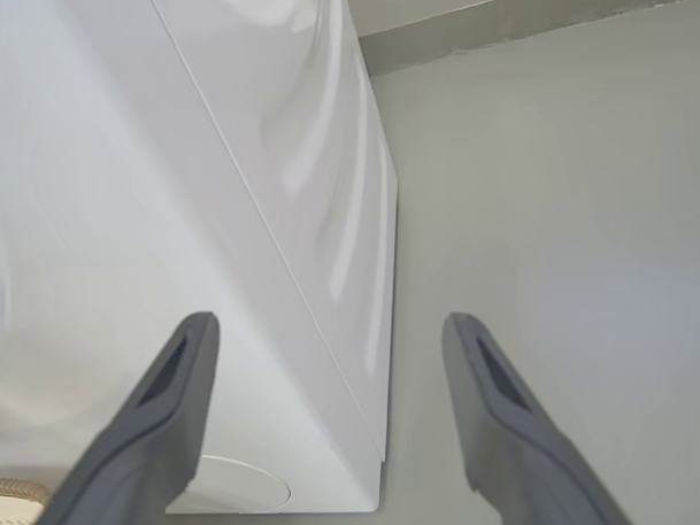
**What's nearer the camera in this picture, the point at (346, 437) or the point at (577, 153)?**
It looks like the point at (346, 437) is nearer.

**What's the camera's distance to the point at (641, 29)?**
758 millimeters, roughly.

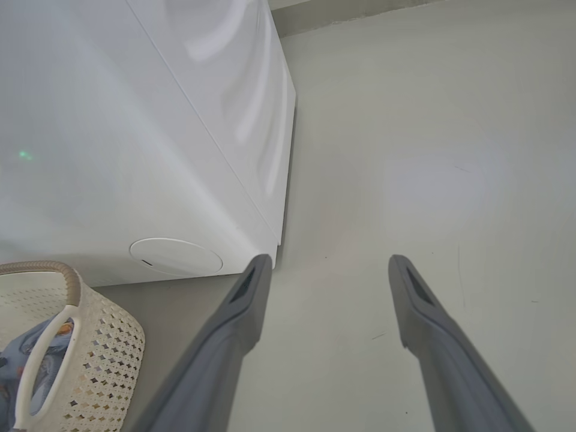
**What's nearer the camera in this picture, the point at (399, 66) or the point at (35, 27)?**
It looks like the point at (35, 27) is nearer.

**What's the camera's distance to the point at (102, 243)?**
351 millimeters, roughly.

